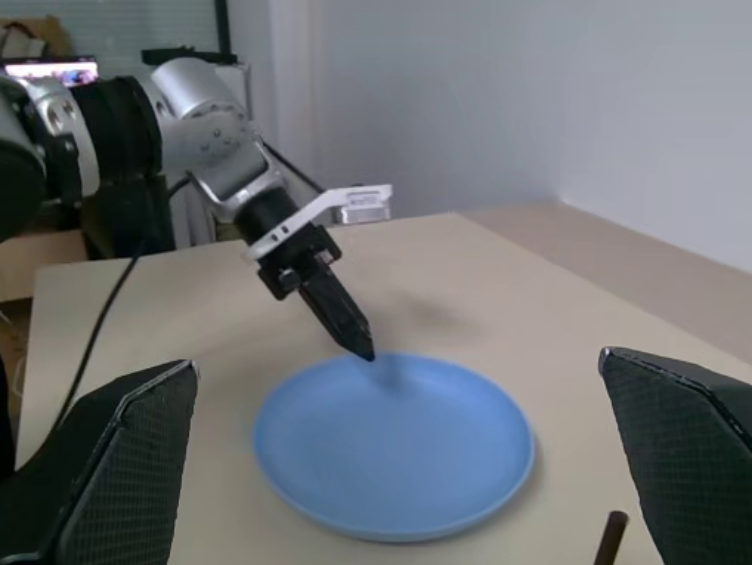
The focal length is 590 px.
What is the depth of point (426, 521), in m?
0.33
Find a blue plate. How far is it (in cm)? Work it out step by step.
Location: (398, 447)
Endpoints: (256, 448), (534, 448)
Size in pixels = 534 - 256 = 278 px
True size ≈ 17.9 cm
Depth = focal length × true size / size in pixels = 590 × 17.9 / 278 = 38.0 cm
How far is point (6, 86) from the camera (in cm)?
32.7
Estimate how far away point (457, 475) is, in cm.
36.7
